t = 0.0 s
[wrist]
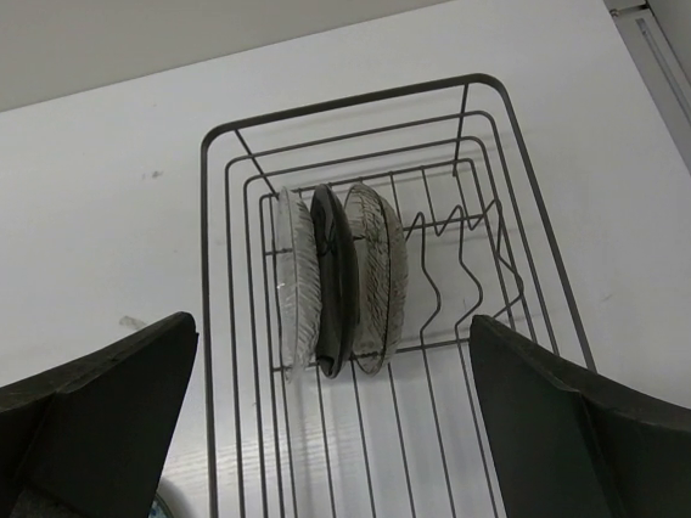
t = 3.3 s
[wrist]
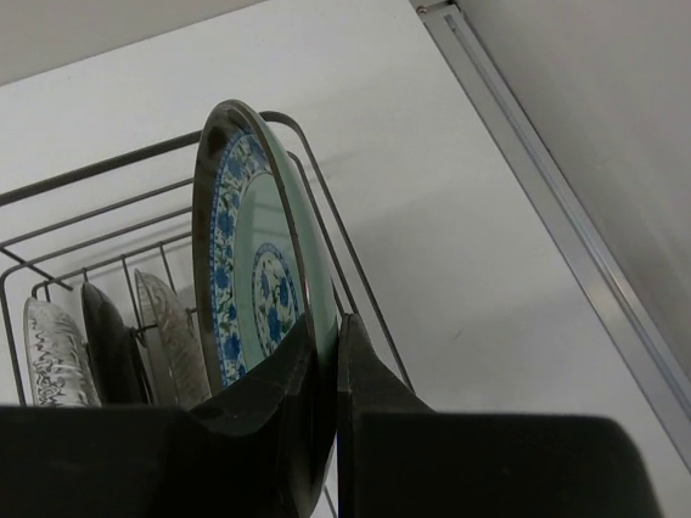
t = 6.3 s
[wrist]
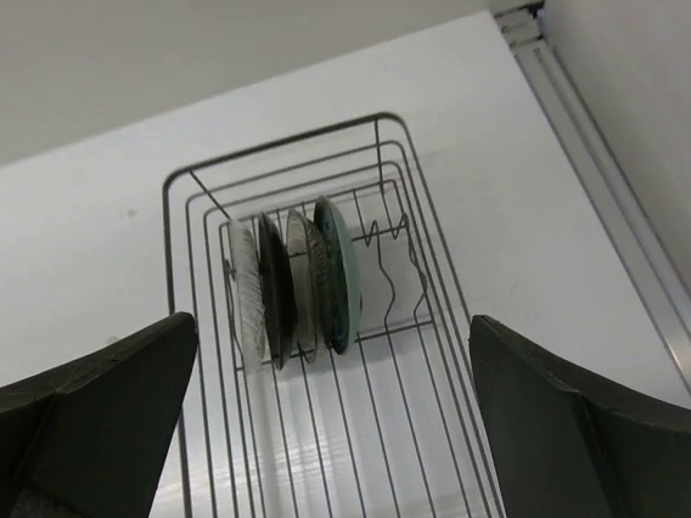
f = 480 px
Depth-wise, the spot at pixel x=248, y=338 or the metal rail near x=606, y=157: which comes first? The spot at pixel x=248, y=338.
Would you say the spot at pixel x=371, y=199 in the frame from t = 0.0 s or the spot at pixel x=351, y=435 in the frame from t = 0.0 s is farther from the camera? The spot at pixel x=351, y=435 in the frame from t = 0.0 s.
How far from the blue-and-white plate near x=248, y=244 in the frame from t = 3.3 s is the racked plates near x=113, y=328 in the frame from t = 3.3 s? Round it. 4 inches.
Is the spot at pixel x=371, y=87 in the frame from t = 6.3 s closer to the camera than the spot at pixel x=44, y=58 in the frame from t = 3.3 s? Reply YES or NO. NO.
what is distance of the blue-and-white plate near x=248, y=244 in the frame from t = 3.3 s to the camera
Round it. 8 inches.
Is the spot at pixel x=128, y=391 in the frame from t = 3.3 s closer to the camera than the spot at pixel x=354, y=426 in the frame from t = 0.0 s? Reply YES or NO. YES.
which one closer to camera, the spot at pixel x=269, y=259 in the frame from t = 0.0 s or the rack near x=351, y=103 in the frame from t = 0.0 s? The rack near x=351, y=103 in the frame from t = 0.0 s.
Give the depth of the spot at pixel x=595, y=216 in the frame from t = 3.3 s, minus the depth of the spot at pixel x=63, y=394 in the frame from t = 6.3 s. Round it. 14 inches.
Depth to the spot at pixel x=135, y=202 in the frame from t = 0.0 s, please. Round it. 20 inches.
